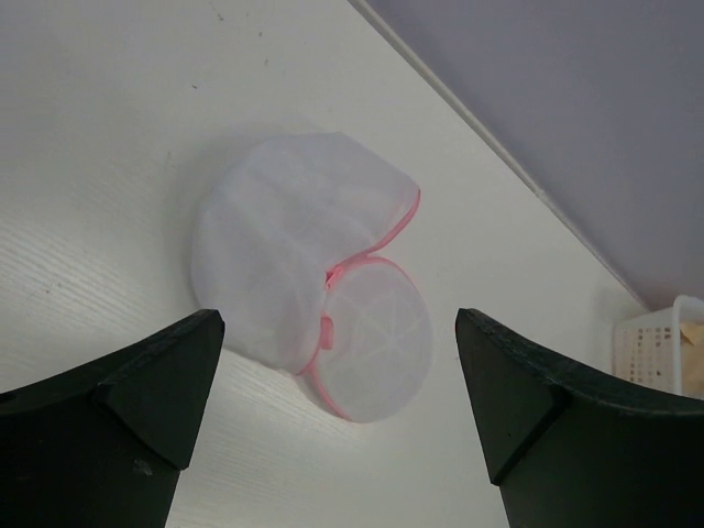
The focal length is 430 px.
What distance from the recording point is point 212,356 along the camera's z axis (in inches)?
5.60

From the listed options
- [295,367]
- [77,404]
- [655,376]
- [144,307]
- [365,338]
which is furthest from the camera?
[655,376]

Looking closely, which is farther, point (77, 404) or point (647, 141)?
point (647, 141)

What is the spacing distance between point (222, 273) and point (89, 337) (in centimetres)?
10.2

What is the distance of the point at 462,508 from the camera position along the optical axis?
0.473 meters

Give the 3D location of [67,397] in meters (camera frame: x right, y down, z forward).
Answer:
(-0.050, 0.022, 0.075)

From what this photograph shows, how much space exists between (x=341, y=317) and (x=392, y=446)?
5.73 inches

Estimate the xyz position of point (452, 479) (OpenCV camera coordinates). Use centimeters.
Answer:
(10.7, 23.0, 47.0)

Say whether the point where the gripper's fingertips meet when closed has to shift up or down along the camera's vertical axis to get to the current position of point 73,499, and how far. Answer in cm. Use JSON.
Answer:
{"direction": "down", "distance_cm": 2.4}

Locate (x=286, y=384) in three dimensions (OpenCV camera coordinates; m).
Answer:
(-0.060, 0.101, 0.379)

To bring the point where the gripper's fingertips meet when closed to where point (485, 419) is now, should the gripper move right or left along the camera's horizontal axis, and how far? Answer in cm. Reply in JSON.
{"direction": "right", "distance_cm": 4.3}

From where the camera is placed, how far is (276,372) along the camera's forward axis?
0.375 metres

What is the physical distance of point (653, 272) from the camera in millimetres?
695

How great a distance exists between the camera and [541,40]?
17.71 inches

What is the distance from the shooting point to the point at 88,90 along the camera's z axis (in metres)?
0.320

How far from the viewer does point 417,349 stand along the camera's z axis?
46.1 centimetres

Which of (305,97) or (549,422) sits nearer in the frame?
(549,422)

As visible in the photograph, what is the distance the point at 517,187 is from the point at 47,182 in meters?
0.535

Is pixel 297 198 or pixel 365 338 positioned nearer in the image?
pixel 297 198

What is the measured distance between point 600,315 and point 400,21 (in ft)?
1.711

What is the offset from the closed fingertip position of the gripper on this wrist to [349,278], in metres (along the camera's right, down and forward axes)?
(0.000, -0.008, 0.252)

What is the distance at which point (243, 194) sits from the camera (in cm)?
32.4

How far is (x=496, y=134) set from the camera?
1.914ft

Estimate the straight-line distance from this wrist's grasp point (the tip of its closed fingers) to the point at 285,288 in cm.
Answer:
20.4

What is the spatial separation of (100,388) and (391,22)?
53.7 cm

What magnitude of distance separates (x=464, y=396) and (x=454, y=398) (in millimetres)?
16

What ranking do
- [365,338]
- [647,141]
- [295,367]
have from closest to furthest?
[295,367]
[365,338]
[647,141]
